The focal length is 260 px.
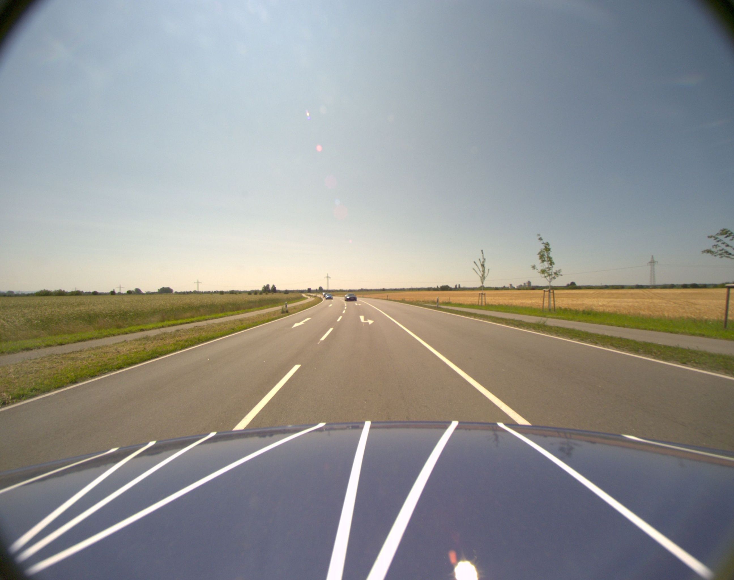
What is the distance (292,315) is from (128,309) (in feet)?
33.0

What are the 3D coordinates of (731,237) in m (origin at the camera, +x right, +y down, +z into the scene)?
(13.72, -2.10, 9.73)

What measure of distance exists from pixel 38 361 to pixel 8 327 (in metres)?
6.92

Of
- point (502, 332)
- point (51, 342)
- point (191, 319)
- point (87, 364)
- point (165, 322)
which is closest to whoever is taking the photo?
point (87, 364)

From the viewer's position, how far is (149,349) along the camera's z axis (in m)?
8.76

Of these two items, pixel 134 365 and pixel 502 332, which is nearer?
pixel 134 365

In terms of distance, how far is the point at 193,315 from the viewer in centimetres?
2063

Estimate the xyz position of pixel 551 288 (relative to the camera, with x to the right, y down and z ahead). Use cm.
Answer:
(1387, -32, 1957)

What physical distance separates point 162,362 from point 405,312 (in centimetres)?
1610

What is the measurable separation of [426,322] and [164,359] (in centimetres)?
1112

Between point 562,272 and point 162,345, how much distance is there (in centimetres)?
2448

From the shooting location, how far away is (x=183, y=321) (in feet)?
61.4

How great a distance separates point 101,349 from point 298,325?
748 centimetres

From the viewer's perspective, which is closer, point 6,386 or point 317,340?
point 6,386

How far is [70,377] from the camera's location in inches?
226

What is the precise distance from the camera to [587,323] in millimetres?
13966

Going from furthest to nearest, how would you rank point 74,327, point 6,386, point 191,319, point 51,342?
point 191,319, point 74,327, point 51,342, point 6,386

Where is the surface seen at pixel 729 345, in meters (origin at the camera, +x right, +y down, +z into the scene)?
(11.38, 1.66, 8.13)

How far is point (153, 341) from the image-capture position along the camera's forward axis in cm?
1049

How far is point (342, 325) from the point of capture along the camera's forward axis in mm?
13405

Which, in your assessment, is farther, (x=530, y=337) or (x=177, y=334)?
(x=177, y=334)

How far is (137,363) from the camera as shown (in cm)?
677

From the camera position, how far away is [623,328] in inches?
466
